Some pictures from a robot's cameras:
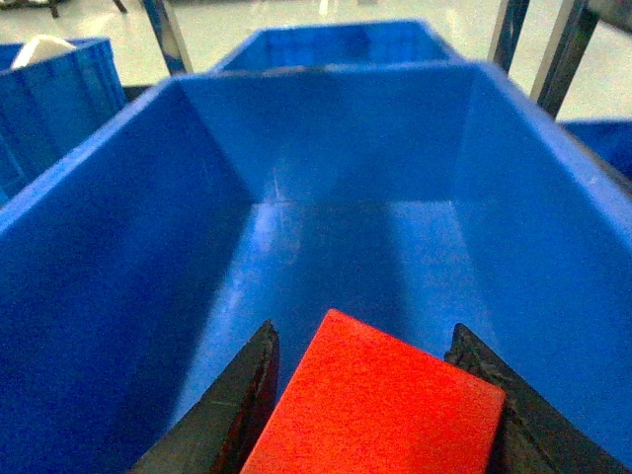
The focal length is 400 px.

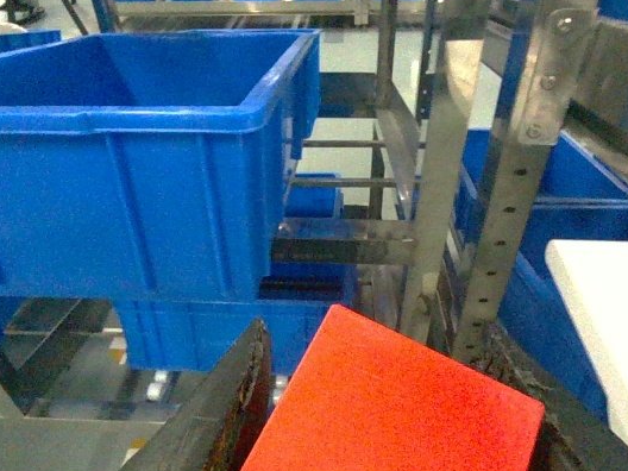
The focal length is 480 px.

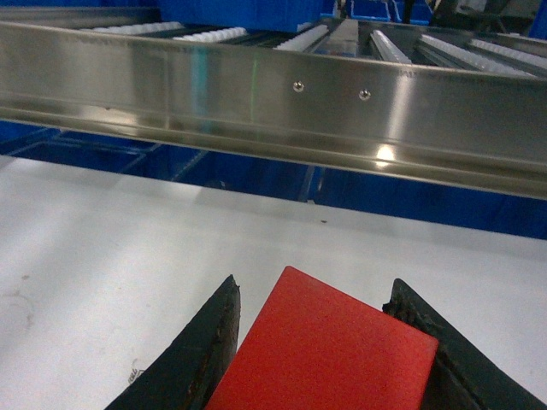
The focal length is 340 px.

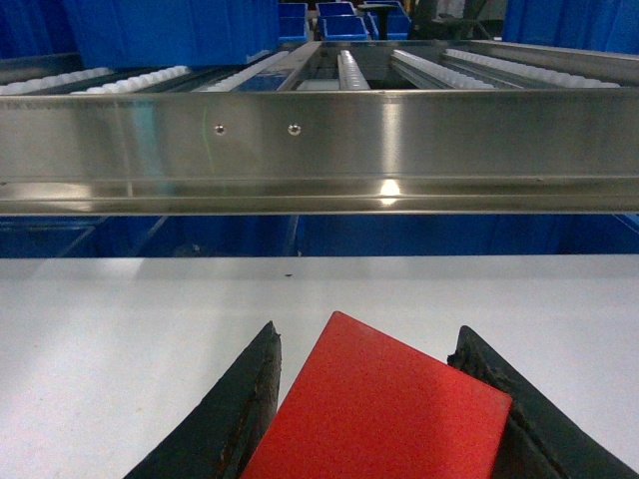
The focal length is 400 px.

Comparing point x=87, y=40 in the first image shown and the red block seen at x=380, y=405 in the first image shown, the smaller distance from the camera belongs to the red block seen at x=380, y=405 in the first image shown.
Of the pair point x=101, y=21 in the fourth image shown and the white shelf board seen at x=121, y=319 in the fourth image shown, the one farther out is point x=101, y=21 in the fourth image shown.
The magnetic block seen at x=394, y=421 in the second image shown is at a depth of 68mm.
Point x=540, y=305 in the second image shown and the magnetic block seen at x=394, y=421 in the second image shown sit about 707mm from each other.
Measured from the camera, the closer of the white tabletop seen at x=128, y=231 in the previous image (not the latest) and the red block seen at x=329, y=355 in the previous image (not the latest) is the red block.
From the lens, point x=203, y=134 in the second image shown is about 319mm away.
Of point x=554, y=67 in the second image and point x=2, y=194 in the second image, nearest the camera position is point x=2, y=194 in the second image.
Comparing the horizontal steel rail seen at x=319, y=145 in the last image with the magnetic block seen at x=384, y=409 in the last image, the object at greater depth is the horizontal steel rail.
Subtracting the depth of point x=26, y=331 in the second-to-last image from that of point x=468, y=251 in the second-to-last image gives 91mm.
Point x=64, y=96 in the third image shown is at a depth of 348mm.
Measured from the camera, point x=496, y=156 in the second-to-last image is 296mm away.
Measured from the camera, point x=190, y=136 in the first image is 441mm away.
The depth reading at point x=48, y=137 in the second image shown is 325mm.
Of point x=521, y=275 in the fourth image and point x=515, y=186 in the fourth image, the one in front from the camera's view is point x=515, y=186 in the fourth image.
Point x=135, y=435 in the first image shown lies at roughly 297mm from the camera.
